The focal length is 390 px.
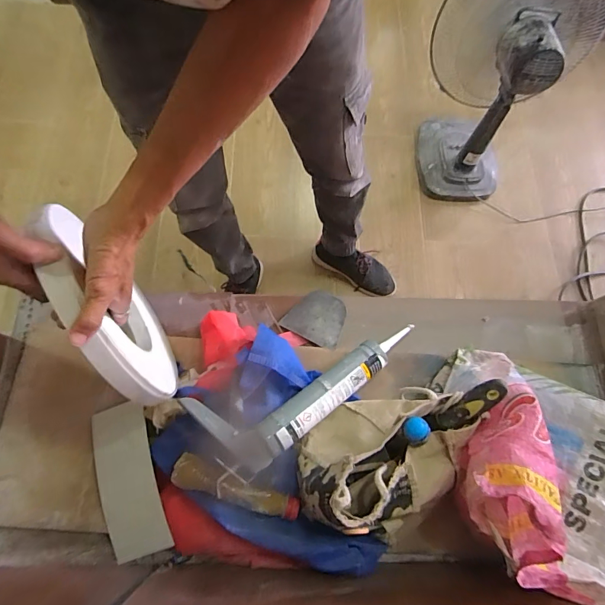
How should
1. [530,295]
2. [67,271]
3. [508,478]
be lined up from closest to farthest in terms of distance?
[67,271] → [508,478] → [530,295]

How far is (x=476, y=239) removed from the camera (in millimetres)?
1261

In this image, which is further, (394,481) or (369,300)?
(369,300)

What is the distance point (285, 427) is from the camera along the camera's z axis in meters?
0.56

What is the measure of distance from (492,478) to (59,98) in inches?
67.41

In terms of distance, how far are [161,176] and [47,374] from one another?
0.45 meters

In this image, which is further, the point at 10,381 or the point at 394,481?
the point at 10,381

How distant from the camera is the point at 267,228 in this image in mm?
1225

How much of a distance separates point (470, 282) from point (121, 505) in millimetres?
1055

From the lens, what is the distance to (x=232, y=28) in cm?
31.3

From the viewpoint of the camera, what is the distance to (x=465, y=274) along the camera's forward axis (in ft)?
3.95

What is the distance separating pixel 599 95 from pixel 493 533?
1.72 m

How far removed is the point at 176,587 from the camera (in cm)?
46.8

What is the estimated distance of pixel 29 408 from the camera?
2.030 feet

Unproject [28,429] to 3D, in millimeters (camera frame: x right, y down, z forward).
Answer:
(-425, 197, 610)

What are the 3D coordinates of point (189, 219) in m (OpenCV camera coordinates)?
(-0.212, -0.155, 0.735)

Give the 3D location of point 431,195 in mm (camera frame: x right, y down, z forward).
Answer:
(417, -345, 1269)

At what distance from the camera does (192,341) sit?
2.234 feet

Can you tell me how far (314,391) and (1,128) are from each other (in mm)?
1423

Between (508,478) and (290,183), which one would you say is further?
(290,183)

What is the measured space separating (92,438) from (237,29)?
591 millimetres

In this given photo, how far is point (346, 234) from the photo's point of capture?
0.97 metres

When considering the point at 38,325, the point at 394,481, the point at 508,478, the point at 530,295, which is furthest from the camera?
the point at 530,295
